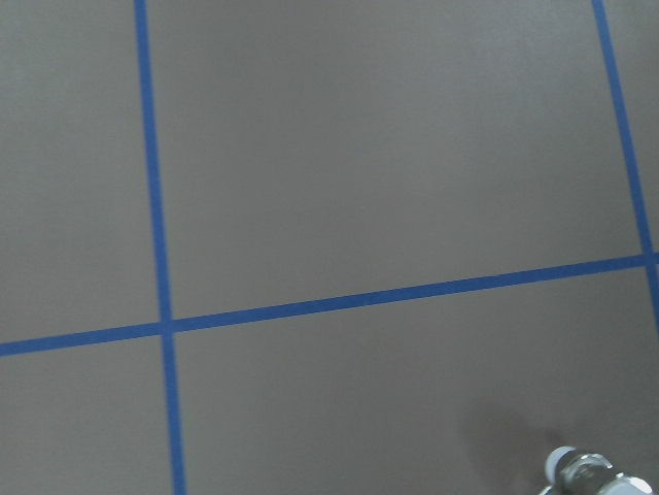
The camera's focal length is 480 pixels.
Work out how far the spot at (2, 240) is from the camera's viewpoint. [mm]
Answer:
Roughly 382 millimetres.
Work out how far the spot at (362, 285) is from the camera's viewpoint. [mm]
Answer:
Roughly 390 millimetres.
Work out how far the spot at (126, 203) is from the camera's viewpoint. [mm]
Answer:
Roughly 389 millimetres.
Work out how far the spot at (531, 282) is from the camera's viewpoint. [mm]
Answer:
Roughly 396 millimetres.
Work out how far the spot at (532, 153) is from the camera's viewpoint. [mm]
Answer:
Roughly 409 millimetres.
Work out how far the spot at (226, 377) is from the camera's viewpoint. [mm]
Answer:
Roughly 378 millimetres.
